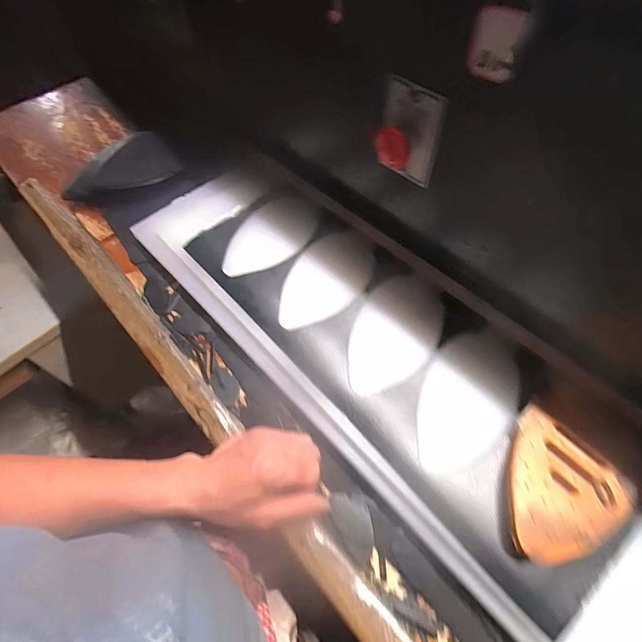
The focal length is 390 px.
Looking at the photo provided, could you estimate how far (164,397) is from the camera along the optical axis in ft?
4.034

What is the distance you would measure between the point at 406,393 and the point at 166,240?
15.48 inches

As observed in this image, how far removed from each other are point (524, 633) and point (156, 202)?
27.29 inches

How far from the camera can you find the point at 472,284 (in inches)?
16.35

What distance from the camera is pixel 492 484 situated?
1.227 ft

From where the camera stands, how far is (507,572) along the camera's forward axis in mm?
340

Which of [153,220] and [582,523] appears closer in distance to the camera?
[582,523]

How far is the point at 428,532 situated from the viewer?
37.2 cm

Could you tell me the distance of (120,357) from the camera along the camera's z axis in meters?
1.050

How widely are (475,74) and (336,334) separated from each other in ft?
0.929

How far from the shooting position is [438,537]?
367 millimetres

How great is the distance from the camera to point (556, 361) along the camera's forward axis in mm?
407

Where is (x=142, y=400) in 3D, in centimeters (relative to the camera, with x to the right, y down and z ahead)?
(-54.4, 24.3, 122.3)

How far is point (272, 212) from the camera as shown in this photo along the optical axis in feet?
1.888

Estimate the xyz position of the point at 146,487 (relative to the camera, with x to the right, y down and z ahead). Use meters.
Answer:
(-0.163, 0.156, 0.378)

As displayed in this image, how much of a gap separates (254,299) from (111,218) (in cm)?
32.1

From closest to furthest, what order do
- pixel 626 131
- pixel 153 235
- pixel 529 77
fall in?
1. pixel 529 77
2. pixel 626 131
3. pixel 153 235

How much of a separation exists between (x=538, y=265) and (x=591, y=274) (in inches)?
2.05

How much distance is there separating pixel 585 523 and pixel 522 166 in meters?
0.313

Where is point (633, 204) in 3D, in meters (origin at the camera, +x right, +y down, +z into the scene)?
(0.286, -0.106, 0.344)

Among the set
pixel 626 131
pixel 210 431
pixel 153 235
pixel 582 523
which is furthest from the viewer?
pixel 153 235

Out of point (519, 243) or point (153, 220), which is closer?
point (519, 243)

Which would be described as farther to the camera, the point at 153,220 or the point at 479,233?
the point at 153,220
